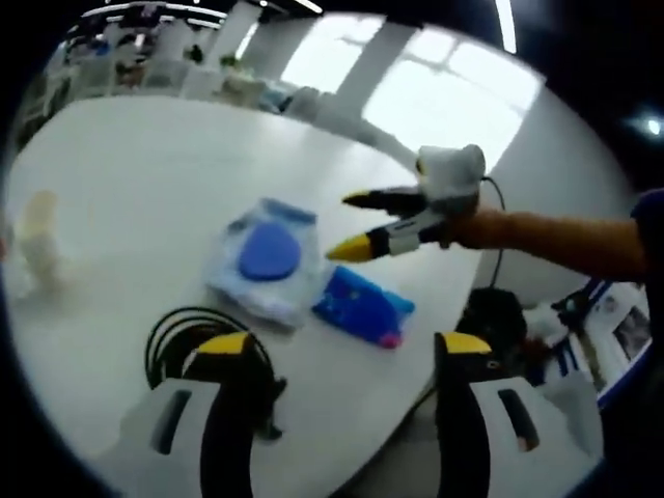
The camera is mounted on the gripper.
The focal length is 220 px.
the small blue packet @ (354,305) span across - 71 millimetres
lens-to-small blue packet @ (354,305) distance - 268 millimetres
